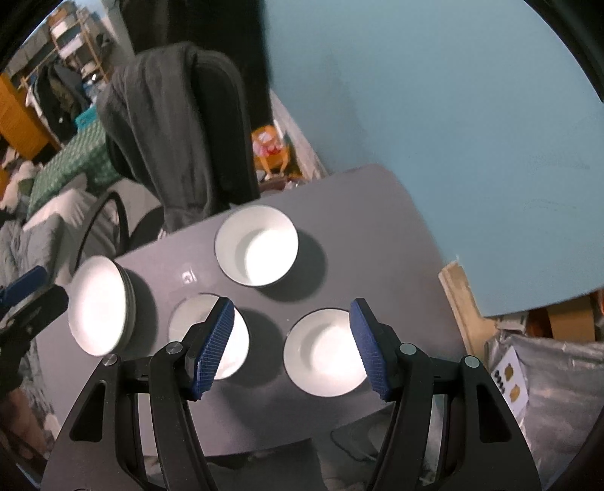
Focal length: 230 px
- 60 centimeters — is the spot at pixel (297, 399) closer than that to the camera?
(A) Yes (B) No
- A
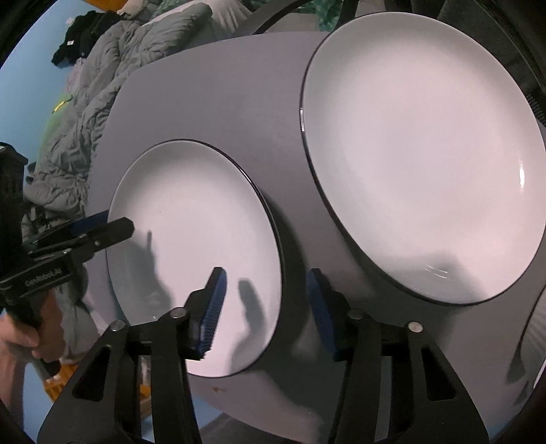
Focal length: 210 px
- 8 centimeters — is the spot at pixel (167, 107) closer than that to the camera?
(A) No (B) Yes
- A
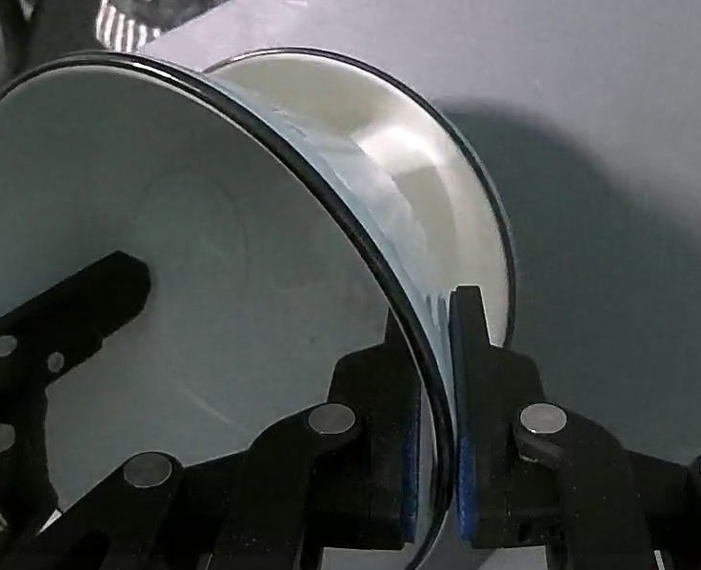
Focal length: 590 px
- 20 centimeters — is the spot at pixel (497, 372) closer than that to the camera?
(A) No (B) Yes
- B
